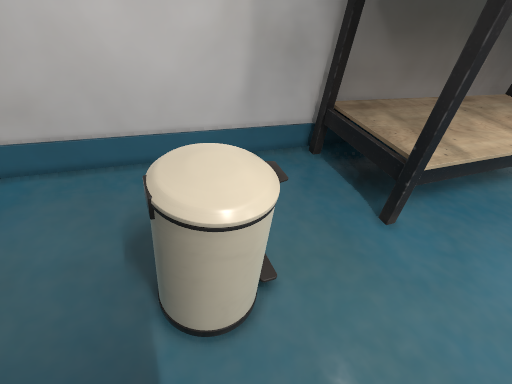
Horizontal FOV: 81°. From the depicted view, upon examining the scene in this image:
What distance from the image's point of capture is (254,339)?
0.693m

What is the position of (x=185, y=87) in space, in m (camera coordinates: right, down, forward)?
(-0.257, -0.381, 1.093)

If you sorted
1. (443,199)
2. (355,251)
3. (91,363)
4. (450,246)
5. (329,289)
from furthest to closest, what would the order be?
(443,199) → (450,246) → (355,251) → (329,289) → (91,363)

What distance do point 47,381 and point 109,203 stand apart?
0.532 metres

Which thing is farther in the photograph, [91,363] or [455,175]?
[455,175]

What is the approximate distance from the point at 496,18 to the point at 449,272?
69.7cm

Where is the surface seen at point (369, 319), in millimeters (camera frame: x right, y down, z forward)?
(292, 328, 772)

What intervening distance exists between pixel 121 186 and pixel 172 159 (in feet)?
1.986

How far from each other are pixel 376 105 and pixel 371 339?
101.5 centimetres

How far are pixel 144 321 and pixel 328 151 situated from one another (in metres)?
1.113

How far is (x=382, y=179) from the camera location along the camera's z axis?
1331mm

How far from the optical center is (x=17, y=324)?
2.145ft

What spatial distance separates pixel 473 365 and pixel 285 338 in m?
0.451

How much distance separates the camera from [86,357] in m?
0.620

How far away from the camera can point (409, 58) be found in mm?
1431

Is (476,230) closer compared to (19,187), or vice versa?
(19,187)

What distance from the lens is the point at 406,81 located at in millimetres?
1514

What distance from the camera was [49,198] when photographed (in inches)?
38.30

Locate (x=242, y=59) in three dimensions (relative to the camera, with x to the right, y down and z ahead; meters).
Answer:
(-0.050, -0.492, 1.114)

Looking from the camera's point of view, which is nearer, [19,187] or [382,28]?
[19,187]

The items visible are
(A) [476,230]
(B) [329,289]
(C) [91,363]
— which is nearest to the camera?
(C) [91,363]

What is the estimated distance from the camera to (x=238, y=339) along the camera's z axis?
689 mm

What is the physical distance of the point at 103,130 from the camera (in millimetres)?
1069
